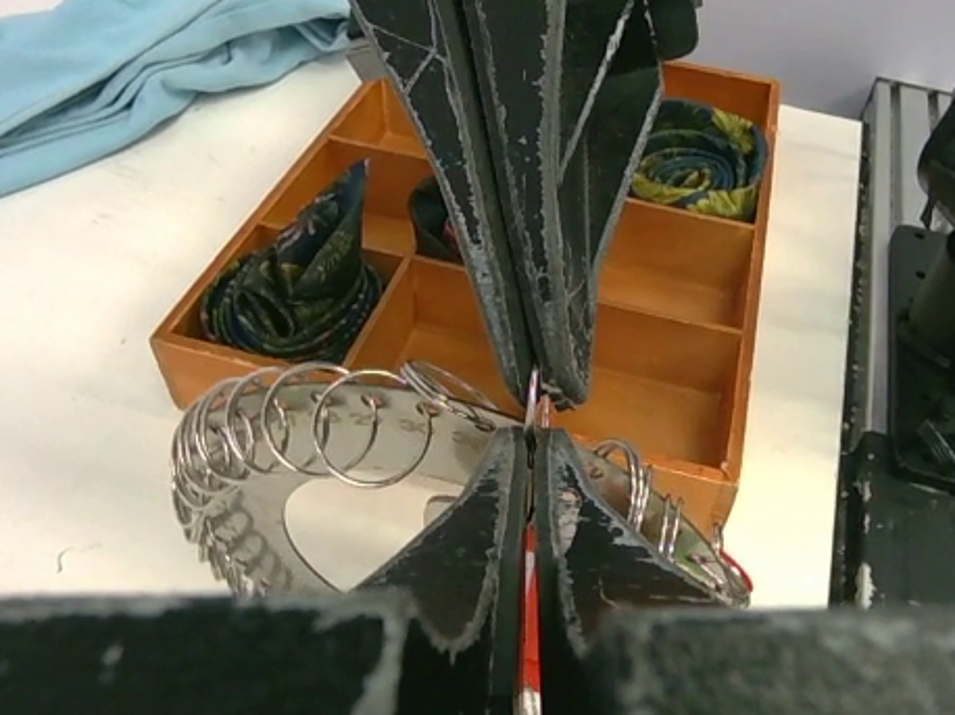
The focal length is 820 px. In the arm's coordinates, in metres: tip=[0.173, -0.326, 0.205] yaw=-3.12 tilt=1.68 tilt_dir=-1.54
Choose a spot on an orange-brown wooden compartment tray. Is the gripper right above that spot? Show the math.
Orange-brown wooden compartment tray: at (672, 361)
Where the gripper would land: (531, 445)
Error right in the picture ~ 0.073 m
Error up in the picture ~ 0.187 m
Picture right, in the arm's axes = (cos(yaw), sin(yaw)) = (cos(-3.12), sin(-3.12)) = (-1.000, -0.022)
Picture up, in the arm's axes = (-sin(yaw), cos(yaw)) = (0.022, -1.000)
Move = error right * picture right + error up * picture up = 0.073 * (-1.000, -0.022) + 0.187 * (0.022, -1.000) = (-0.069, -0.189) m
Target = tip + move = (0.173, -0.326) + (-0.069, -0.189) = (0.104, -0.515) m
Distance to move = sqrt((-0.069)**2 + (-0.189)**2) = 0.201 m
Lined up (within 0.02 m)? 0.201 >= 0.02, so no
